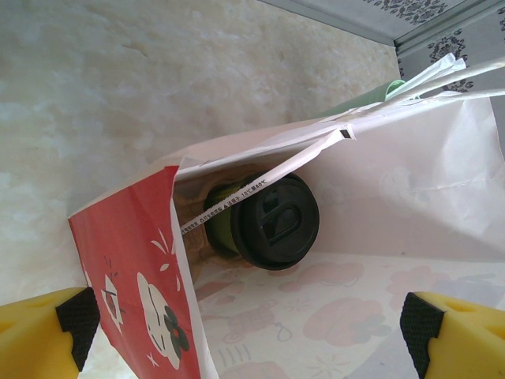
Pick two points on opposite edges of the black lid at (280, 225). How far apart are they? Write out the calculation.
Actual size ≈ 8.2 cm
Endpoints: (238, 250), (317, 204)
Apparent size = √((317 - 238)² + (250 - 204)²) = 91 px
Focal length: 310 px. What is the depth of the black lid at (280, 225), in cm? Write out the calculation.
Depth = focal length · actual size / apparent size = 310 · 8.2 / 91 = 27.9 cm
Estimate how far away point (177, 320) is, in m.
0.10
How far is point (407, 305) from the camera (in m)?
0.09
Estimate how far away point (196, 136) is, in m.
0.37
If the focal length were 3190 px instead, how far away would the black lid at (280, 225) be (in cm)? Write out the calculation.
Depth = focal length · actual size / apparent size = 3190 · 8.2 / 91 = 287.5 cm
